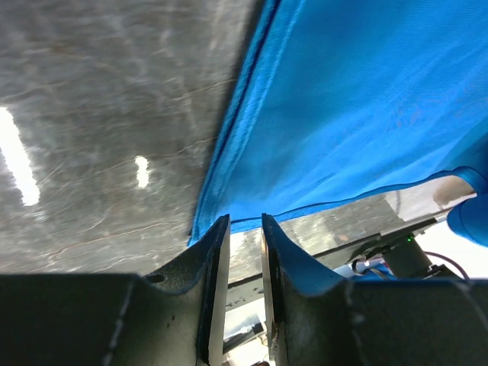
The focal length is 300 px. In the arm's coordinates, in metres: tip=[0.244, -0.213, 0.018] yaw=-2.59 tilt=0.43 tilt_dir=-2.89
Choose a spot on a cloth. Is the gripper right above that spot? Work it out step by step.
Cloth: pixel (360, 101)
Going straight down, the gripper lands at: (235, 202)
Gap right in the image ~ 0.060 m
Gap up in the image ~ 0.048 m
Image right, in the arm's axes = (cos(yaw), sin(yaw)) = (cos(-2.59), sin(-2.59)) = (-0.852, -0.524)
Image up, in the arm's axes = (-sin(yaw), cos(yaw)) = (0.524, -0.852)
Move = gap right * image right + gap up * image up = 0.060 * (-0.852, -0.524) + 0.048 * (0.524, -0.852) = (-0.026, -0.072) m
Target = tip + move = (0.244, -0.213) + (-0.026, -0.072) = (0.218, -0.285) m
Distance to move = sqrt((-0.026)**2 + (-0.072)**2) = 0.077 m
Lined up (within 0.02 m)? 0.077 >= 0.02, so no
